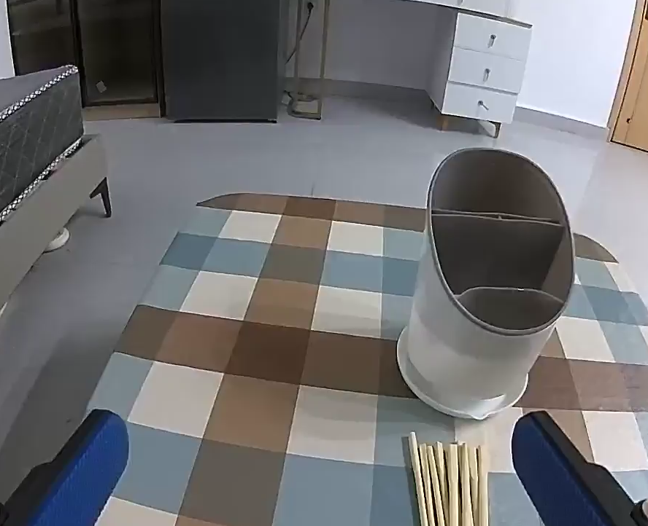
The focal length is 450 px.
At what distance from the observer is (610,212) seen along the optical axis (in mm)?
1467

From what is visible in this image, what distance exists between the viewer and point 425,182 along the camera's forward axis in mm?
1468

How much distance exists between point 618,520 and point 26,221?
0.961 metres

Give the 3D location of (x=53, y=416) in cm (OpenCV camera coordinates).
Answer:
(-47.4, 26.2, 65.2)

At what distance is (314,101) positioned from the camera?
6.642 feet

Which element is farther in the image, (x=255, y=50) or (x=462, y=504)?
(x=255, y=50)

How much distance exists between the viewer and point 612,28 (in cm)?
187.1

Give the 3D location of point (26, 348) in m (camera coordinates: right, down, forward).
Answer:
(-0.606, 0.166, 0.761)

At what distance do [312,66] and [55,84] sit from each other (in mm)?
1482

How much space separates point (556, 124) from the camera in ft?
7.377

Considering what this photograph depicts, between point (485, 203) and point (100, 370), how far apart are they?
0.727m

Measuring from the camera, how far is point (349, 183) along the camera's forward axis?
1407mm

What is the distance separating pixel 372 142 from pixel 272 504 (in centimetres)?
160.1

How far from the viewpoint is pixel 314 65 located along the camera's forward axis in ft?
6.825

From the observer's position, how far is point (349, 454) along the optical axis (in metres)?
0.300

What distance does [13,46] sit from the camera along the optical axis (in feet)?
5.170

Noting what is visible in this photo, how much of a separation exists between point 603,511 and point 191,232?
0.500 m

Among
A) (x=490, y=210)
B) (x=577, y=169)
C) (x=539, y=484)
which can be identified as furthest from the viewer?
(x=577, y=169)

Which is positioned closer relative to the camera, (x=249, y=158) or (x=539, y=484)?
(x=539, y=484)

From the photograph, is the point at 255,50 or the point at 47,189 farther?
the point at 255,50

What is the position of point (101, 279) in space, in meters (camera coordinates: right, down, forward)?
(-0.513, 0.032, 0.952)

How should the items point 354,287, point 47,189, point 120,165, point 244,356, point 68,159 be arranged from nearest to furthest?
point 244,356 → point 354,287 → point 47,189 → point 68,159 → point 120,165

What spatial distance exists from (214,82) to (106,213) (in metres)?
0.796
